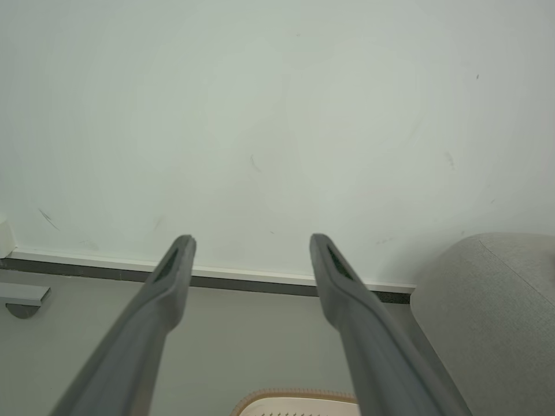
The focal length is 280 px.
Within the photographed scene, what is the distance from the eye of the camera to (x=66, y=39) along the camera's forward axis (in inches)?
18.14

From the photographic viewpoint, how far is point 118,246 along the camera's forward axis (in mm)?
667

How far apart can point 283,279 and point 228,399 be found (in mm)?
321

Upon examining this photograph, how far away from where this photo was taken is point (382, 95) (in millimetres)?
579

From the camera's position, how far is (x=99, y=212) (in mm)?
618

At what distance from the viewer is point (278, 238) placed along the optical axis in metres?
0.710

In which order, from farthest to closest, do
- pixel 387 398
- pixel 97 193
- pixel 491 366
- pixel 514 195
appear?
pixel 514 195, pixel 97 193, pixel 491 366, pixel 387 398

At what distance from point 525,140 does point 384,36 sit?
0.405 metres

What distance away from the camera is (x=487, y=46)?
22.05 inches

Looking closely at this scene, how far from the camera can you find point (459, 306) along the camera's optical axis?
55.7 centimetres

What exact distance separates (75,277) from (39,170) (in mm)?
295

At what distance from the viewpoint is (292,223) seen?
2.279ft

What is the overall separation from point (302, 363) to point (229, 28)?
69.2cm

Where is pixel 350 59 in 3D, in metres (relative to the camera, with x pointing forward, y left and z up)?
(0.543, -0.132, 0.273)

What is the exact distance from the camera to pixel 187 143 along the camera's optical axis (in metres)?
0.573

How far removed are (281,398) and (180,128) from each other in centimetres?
51.5

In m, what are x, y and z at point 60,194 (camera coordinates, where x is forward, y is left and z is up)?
(0.585, 0.494, 0.033)

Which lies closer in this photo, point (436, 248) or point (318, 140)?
point (318, 140)

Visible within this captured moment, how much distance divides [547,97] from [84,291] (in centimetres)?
113.3

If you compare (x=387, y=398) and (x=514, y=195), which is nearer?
(x=387, y=398)

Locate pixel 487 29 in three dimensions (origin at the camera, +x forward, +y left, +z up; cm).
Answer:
(54.6, -37.9, 32.5)

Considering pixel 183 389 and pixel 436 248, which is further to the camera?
pixel 436 248

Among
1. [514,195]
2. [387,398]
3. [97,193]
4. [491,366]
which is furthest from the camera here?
[514,195]
